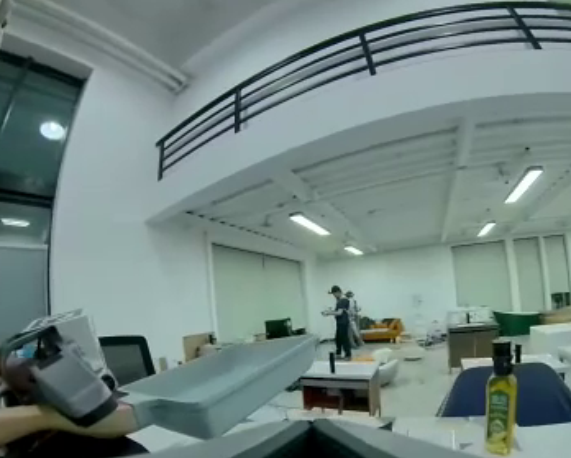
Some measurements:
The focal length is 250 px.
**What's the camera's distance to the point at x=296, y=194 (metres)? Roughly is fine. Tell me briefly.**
The point at x=296, y=194 lies at roughly 3.2m from the camera.

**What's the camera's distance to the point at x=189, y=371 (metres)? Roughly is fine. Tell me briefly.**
The point at x=189, y=371 lies at roughly 0.3m from the camera.

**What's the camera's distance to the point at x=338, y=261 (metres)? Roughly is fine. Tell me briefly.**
The point at x=338, y=261 lies at roughly 5.5m from the camera.

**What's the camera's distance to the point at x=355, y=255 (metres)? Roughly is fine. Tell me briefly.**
The point at x=355, y=255 lies at roughly 5.4m from the camera.

